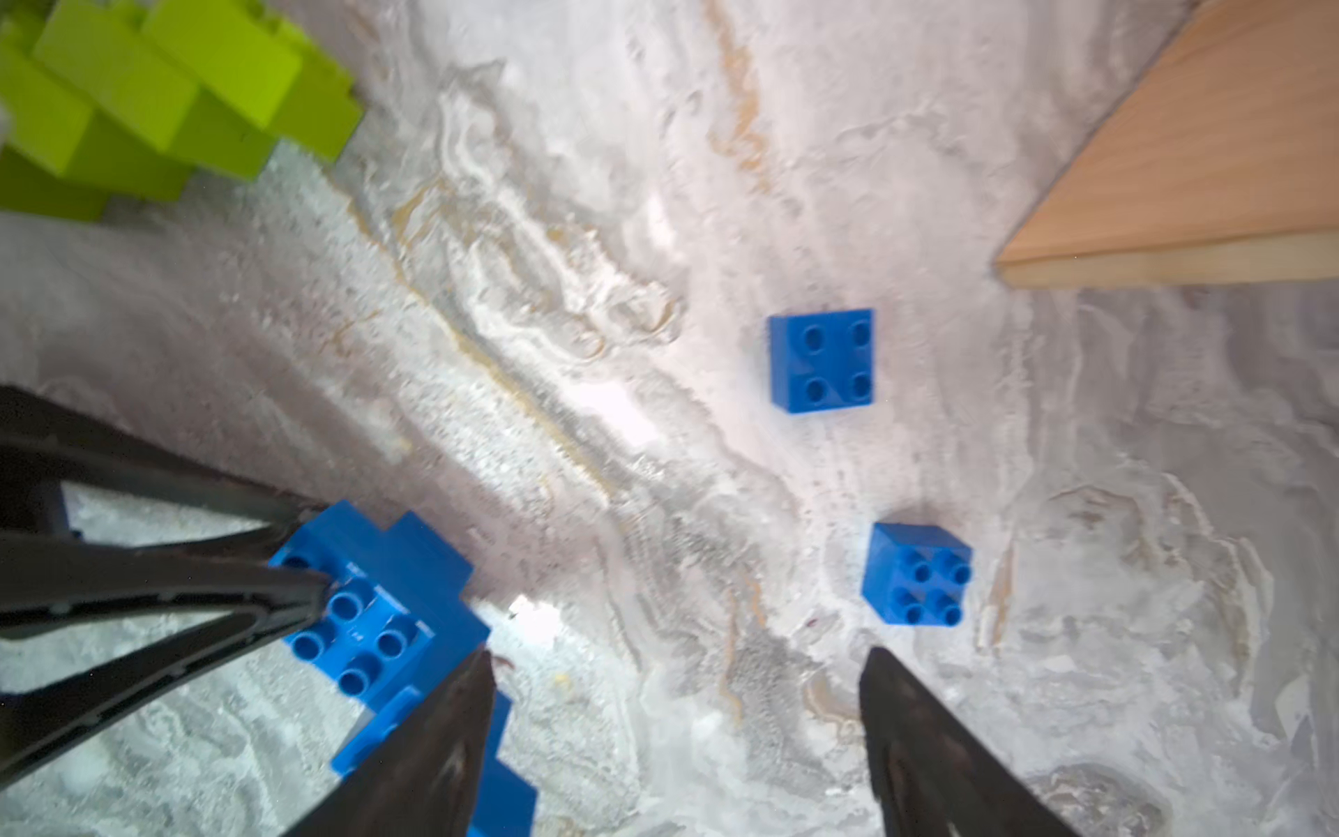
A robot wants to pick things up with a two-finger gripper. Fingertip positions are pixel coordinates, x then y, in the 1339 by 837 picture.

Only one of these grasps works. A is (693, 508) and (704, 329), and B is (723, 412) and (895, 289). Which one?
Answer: B

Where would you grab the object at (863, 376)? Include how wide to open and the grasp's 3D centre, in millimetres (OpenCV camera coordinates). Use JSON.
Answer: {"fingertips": [[742, 365], [878, 350]], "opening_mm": 52, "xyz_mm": [52, -18, 174]}

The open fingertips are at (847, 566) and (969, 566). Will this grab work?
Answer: Yes

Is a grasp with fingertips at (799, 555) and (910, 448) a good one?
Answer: No

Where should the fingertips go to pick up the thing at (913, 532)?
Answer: [[852, 612], [958, 512]]

